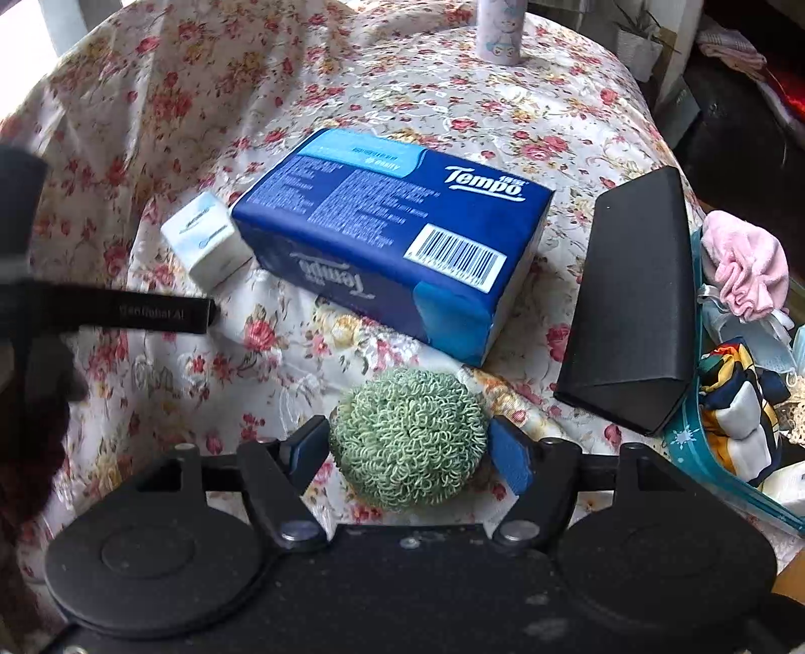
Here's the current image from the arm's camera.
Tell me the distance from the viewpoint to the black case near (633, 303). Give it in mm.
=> The depth is 159 mm.
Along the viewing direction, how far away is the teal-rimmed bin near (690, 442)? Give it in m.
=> That's 0.141 m.
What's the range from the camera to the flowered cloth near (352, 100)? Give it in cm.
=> About 33.6 cm.
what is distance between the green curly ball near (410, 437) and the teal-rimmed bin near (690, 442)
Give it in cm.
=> About 14.0 cm, straight-line.
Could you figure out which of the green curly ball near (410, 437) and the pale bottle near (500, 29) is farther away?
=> The pale bottle is the more distant one.
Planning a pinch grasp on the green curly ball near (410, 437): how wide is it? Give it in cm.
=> I'd estimate 5.4 cm.
